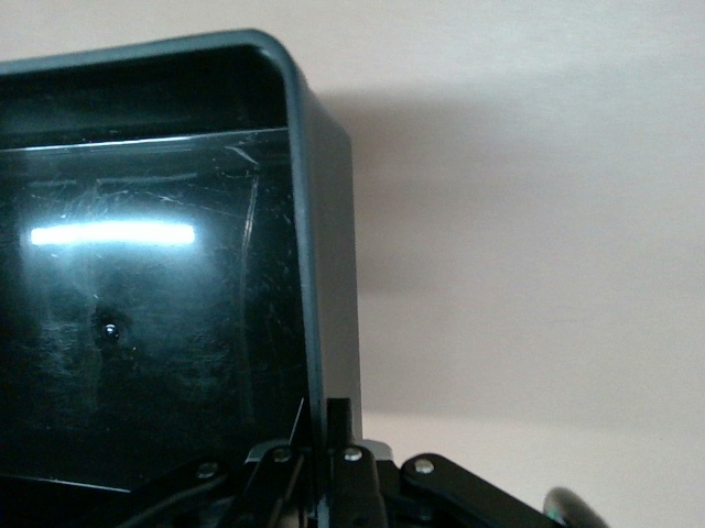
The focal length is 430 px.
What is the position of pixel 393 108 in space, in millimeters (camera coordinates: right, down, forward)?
(26, -106, 287)

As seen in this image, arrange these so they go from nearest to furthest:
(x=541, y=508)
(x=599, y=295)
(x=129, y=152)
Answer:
1. (x=129, y=152)
2. (x=599, y=295)
3. (x=541, y=508)

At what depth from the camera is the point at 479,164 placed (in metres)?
0.289

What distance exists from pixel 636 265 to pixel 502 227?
3.70 inches

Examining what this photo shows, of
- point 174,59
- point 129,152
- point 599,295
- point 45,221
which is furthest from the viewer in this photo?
point 599,295

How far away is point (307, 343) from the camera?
0.125 metres

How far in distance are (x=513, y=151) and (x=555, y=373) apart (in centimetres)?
17.7

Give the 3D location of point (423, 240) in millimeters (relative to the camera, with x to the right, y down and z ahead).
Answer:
(51, -19, 317)

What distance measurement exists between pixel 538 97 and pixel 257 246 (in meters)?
0.198

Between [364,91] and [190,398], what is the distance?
22.5cm

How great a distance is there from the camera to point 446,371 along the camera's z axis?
0.353m

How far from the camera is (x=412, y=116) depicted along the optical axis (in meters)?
0.287

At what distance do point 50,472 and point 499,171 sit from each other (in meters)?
0.365

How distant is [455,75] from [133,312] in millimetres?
245

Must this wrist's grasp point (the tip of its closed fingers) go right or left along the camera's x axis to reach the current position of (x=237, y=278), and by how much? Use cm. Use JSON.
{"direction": "left", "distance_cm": 5.2}

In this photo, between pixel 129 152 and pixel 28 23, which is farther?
pixel 28 23

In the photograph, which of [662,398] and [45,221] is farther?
[662,398]

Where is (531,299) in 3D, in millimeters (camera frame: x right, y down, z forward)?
(131, 25, 316)

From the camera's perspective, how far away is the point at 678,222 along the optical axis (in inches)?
10.90

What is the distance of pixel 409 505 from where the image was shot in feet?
0.348

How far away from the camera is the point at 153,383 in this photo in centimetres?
25.3

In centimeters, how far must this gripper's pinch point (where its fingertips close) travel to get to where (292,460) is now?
5.0

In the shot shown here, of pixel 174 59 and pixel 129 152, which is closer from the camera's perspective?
pixel 174 59

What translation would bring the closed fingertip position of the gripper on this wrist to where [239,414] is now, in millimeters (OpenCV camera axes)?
(-56, 27, 83)

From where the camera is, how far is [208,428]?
25.3 centimetres

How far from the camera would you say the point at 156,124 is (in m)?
0.187

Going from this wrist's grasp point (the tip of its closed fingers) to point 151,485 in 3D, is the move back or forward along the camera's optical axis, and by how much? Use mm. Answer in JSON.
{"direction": "back", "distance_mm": 59}
